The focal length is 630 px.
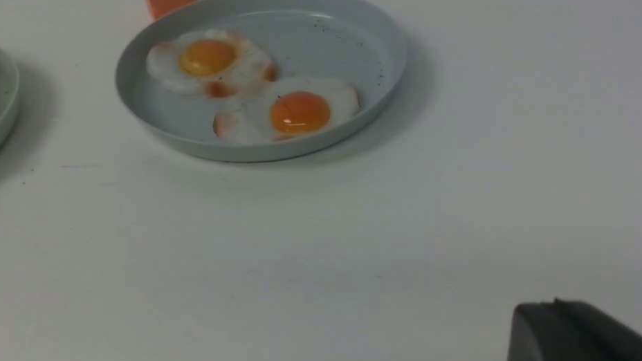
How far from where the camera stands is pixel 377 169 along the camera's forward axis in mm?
345

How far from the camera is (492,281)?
0.284m

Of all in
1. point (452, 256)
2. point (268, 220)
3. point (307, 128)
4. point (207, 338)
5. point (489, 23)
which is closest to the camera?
point (207, 338)

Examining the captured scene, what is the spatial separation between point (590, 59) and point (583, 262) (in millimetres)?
174

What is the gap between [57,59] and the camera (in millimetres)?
453

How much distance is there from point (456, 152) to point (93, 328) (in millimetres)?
208

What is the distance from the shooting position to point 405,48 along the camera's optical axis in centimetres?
40.4

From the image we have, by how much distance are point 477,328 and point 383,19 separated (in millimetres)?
241

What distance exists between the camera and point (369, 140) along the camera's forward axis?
0.364 m

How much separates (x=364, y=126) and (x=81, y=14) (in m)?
0.272

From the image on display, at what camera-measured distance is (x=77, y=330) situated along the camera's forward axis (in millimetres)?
278

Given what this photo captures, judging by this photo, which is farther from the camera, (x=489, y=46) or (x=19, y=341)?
(x=489, y=46)

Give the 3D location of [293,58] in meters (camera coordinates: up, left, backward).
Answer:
(0.083, 0.019, -0.430)

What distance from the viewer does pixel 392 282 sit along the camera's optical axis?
287 millimetres

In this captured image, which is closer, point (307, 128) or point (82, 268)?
point (82, 268)

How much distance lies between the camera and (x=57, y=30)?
0.486 metres

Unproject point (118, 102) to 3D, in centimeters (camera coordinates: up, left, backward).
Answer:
(5.1, 13.2, -40.9)

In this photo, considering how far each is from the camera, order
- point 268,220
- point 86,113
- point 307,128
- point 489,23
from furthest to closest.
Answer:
1. point 489,23
2. point 86,113
3. point 307,128
4. point 268,220

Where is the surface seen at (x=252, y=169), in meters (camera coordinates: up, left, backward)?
(0.006, 0.038, -0.351)

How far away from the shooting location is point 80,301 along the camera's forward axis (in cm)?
29.0

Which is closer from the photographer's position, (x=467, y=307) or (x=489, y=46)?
(x=467, y=307)

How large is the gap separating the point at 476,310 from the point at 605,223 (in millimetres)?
84

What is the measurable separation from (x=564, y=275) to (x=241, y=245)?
15.1cm
